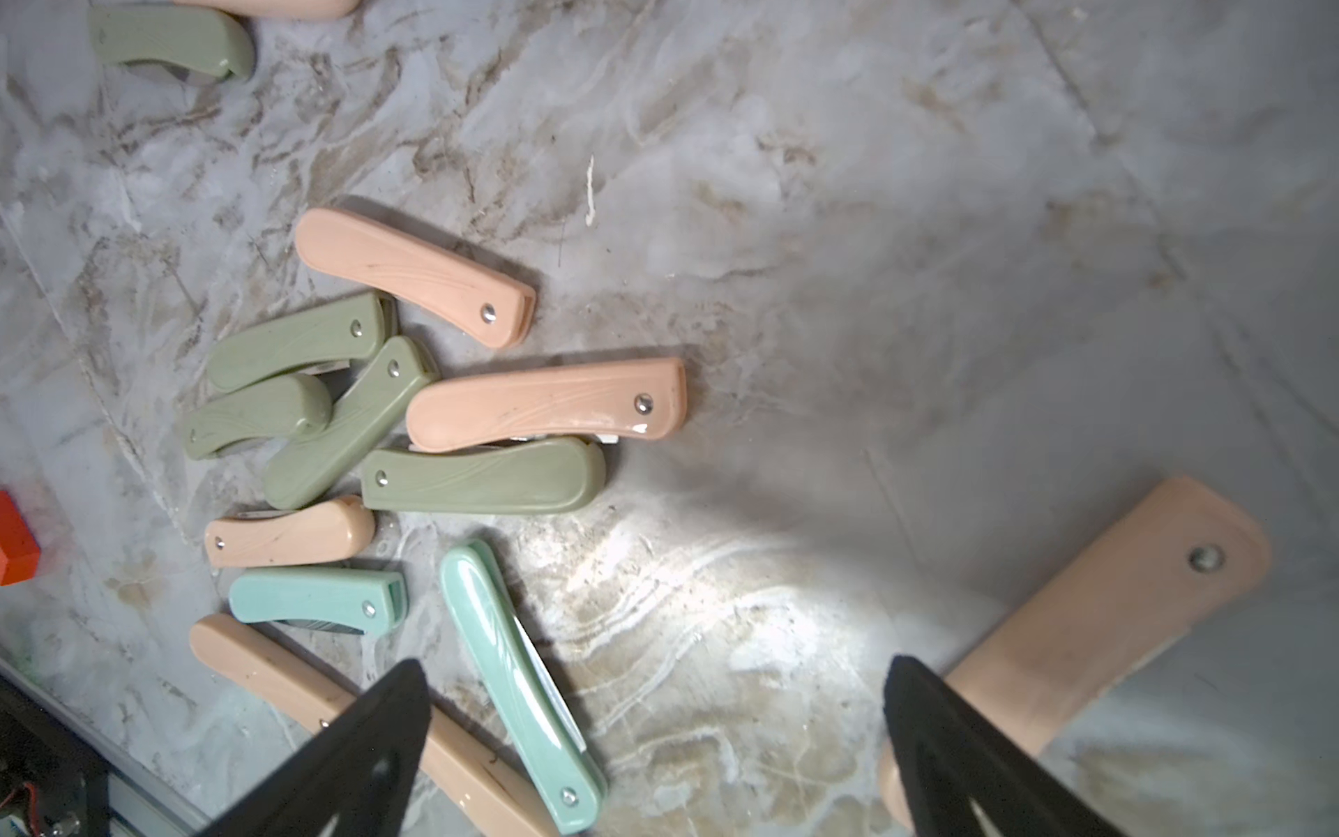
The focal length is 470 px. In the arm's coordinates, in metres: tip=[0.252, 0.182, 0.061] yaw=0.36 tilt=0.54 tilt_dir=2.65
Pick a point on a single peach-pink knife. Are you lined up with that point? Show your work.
Single peach-pink knife: at (1100, 616)
Spot straight below the gripper: (719, 589)
Error right in the picture ≈ 0.085 m
Error up in the picture ≈ 0.011 m, after correcting for the viewing angle (in raw pixels, the point is below the landing spot)
Picture right, in the arm's axes = (cos(yaw), sin(yaw)) = (cos(0.36), sin(0.36)) = (0.936, 0.352)
Picture up, in the arm's axes = (-sin(yaw), cos(yaw)) = (-0.352, 0.936)
Move = error right × picture right + error up × picture up = 0.085 × (0.936, 0.352) + 0.011 × (-0.352, 0.936) = (0.076, 0.040) m
New position = tip + move = (0.252, 0.182) + (0.076, 0.040) = (0.328, 0.222) m
Length of the move = √(0.076² + 0.040²) = 0.086 m
Lined up (within 0.02 m)? 0.086 ≥ 0.02, so no
